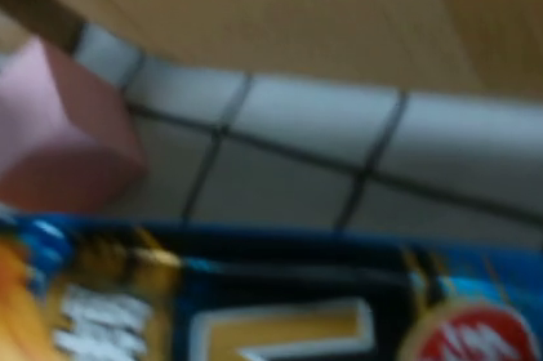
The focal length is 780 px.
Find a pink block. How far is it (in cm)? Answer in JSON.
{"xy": [53, 130], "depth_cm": 21.0}
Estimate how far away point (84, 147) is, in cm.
21.7
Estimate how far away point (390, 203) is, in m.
0.192
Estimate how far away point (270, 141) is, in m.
0.215
